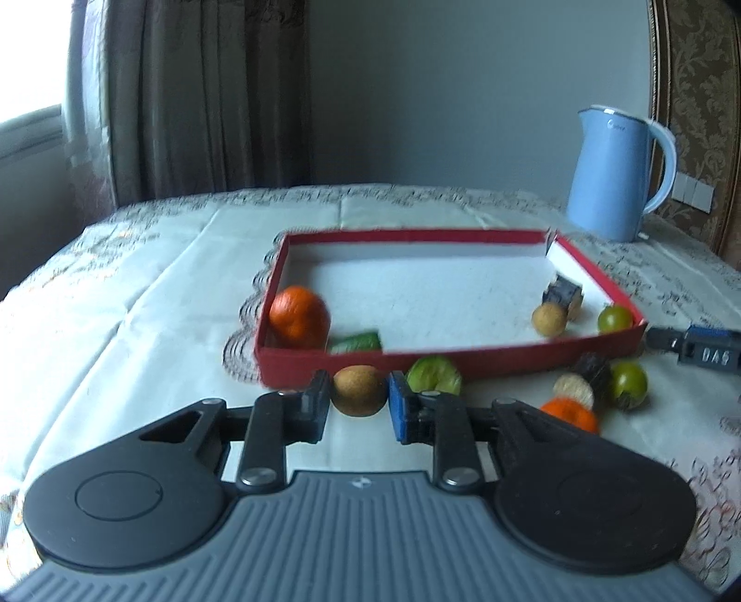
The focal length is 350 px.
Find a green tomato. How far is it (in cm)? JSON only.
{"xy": [614, 317], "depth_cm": 23.8}
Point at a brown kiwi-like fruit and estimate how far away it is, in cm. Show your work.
Position in the image: (360, 390)
Opposite edges: (359, 365), (359, 417)
Span in the image = 417 - 365 = 52 px
Real span ~ 2.1 cm
Depth = focal length * real span / span in the image = 350 * 2.1 / 52 = 14.1 cm
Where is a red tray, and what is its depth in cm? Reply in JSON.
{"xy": [296, 366], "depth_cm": 20.2}
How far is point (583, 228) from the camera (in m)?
0.507
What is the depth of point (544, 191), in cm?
110.7
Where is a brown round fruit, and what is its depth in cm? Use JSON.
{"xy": [548, 318], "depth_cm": 25.0}
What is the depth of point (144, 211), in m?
0.542
